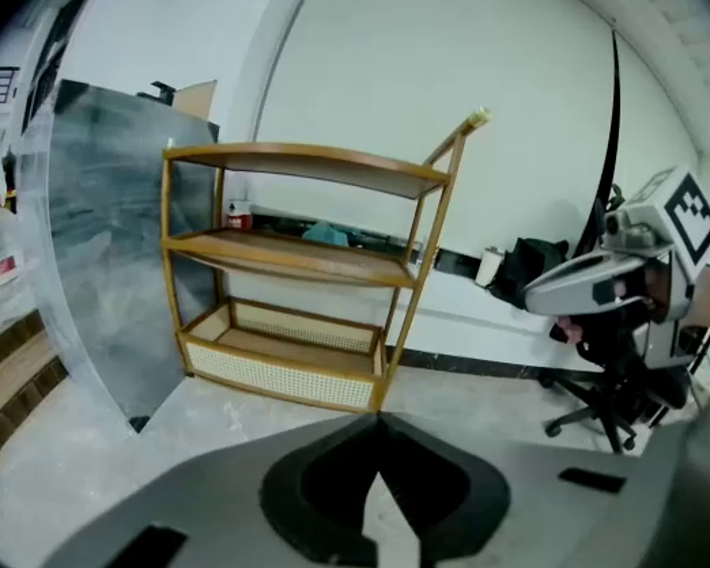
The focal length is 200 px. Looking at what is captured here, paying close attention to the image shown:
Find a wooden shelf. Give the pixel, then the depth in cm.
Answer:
(302, 275), 46.9 cm

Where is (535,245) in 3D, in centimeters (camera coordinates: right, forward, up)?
(75.7, 68.9, 18.7)

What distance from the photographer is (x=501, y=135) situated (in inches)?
26.14

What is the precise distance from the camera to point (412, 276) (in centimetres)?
48.3

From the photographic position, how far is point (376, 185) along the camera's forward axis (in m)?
0.560

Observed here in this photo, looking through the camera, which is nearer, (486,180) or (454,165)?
(454,165)

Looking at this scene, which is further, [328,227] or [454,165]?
[328,227]

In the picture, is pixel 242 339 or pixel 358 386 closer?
pixel 358 386

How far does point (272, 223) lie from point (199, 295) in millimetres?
408

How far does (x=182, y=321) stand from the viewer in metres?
0.561

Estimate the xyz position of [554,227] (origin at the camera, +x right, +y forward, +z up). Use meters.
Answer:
(0.999, 0.769, 0.322)

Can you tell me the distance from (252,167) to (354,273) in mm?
464

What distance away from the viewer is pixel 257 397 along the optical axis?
58.2 centimetres

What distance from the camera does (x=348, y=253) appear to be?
67.0 centimetres

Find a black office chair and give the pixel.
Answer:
(616, 382)

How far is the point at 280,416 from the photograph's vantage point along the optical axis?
53.4 cm

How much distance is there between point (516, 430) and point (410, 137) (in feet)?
4.008

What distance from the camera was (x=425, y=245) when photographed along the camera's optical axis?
2.677ft

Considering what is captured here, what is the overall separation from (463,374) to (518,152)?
1.065 m
